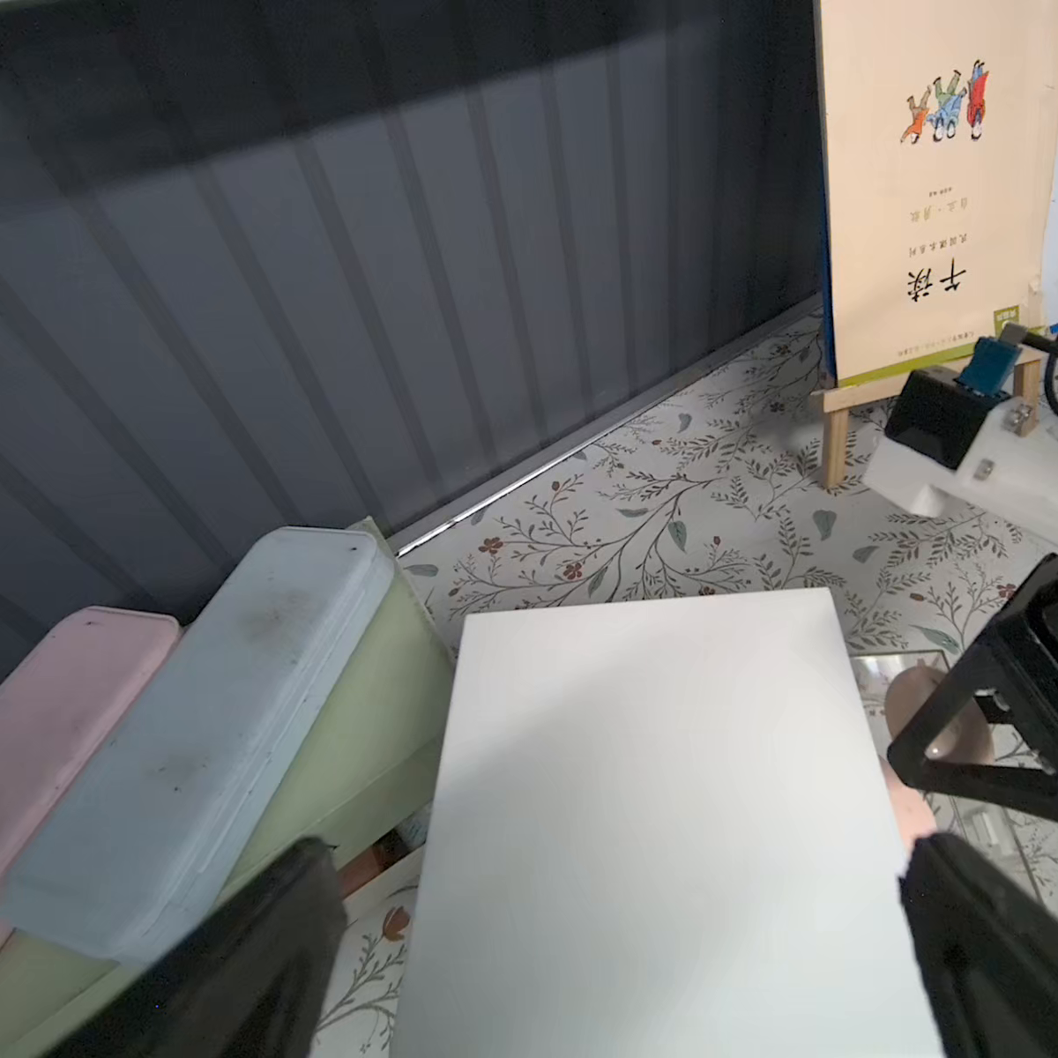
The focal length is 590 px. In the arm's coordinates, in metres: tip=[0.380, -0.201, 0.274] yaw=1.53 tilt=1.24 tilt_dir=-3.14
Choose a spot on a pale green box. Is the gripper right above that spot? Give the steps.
Pale green box: pixel (359, 733)
Going straight down, the gripper lands at: (666, 991)
Offset right in the picture: about -0.149 m
Offset up in the picture: about 0.106 m
Picture right, in the arm's axes = (cos(yaw), sin(yaw)) = (cos(1.53), sin(1.53)) = (0.041, 0.999)
Picture up, in the arm's axes = (-sin(yaw), cos(yaw)) = (-0.999, 0.041)
Move = offset right * picture right + offset up * picture up = -0.149 * (0.041, 0.999) + 0.106 * (-0.999, 0.041) = (-0.112, -0.145) m
New position = tip + move = (0.380, -0.201) + (-0.112, -0.145) = (0.268, -0.346) m
Length of the move = sqrt((-0.112)^2 + (-0.145)^2) = 0.183 m
Lined up (within 0.02 m)? 0.183 >= 0.02, so no
